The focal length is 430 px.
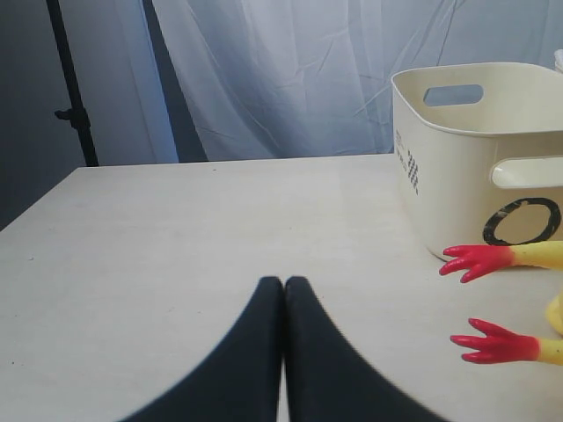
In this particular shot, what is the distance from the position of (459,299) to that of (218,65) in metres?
0.668

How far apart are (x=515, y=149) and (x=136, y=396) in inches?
13.53

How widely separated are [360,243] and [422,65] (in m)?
0.422

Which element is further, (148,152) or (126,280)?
(148,152)

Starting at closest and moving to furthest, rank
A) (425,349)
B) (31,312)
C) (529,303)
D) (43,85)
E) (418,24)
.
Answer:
1. (425,349)
2. (529,303)
3. (31,312)
4. (418,24)
5. (43,85)

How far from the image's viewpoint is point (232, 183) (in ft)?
2.097

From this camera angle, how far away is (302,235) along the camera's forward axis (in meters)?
0.500

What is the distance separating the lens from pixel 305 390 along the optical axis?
2.63 inches

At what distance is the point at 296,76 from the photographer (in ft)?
2.681

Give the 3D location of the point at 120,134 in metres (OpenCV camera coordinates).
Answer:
(-0.411, -0.144, 1.114)

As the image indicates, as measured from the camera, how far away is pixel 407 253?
45.4 cm

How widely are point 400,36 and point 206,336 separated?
59.4cm

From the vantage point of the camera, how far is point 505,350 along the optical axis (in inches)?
9.80

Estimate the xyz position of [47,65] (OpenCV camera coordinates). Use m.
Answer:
(-0.494, -0.267, 0.927)

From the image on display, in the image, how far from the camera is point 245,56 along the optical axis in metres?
0.836

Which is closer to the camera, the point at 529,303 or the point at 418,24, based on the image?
the point at 529,303

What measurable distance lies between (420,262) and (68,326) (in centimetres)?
34.3

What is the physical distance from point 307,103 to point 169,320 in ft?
1.806

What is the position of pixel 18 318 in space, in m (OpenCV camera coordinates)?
(-0.250, 0.122, 0.417)

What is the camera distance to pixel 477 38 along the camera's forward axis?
28.77 inches

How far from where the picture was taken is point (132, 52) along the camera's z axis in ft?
3.251

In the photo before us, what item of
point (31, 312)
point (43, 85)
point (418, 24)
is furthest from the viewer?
point (43, 85)

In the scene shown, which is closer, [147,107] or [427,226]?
[427,226]
